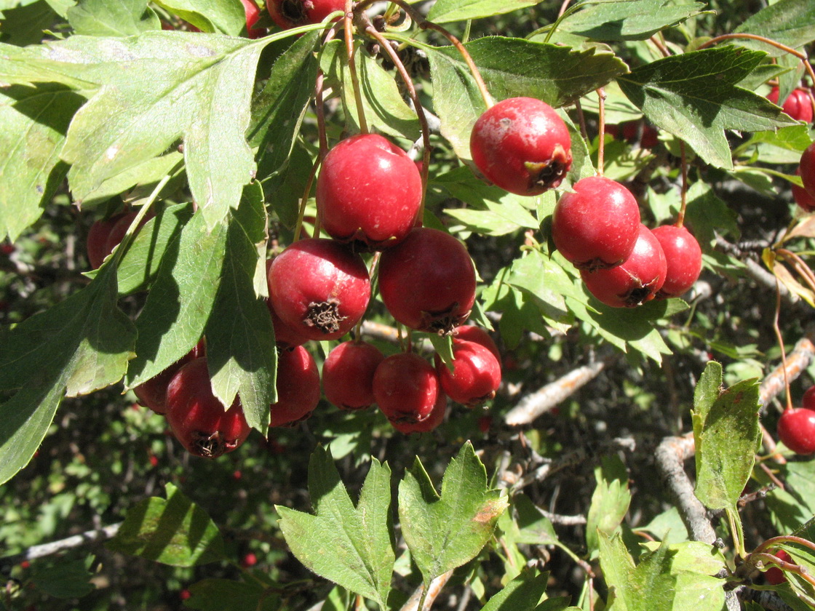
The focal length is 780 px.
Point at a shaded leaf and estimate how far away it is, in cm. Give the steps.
Location: (169, 532)
Edge pixels: (121, 526), (223, 540)
Size in the image = √((223 - 121)² + (540 - 526)²) = 103 px
True size ≈ 2.0 cm
Depth = focal length · true size / size in the image = 780 · 2.0 / 103 = 15.1 cm
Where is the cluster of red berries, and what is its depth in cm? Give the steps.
Location: (622, 246)
Edge pixels: (557, 204), (687, 289)
Size in the image = √((687 - 557)² + (289 - 204)²) = 155 px
True size ≈ 2.3 cm
Depth = focal length · true size / size in the image = 780 · 2.3 / 155 = 11.6 cm
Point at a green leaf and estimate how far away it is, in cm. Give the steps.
Location: (156, 108)
Edge pixels: (0, 61), (244, 132)
Size in the image = √((244 - 0)² + (132 - 61)²) = 254 px
True size ≈ 3.3 cm
Depth = focal length · true size / size in the image = 780 · 3.3 / 254 = 10.1 cm
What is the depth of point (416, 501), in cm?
12.8
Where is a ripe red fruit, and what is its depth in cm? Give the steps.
Location: (368, 192)
Edge pixels: (362, 134), (373, 249)
Size in the image = √((373 - 362)² + (249 - 134)²) = 116 px
True size ≈ 1.5 cm
Depth = focal length · true size / size in the image = 780 · 1.5 / 116 = 10.1 cm
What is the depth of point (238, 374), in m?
0.110
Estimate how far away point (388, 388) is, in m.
0.135
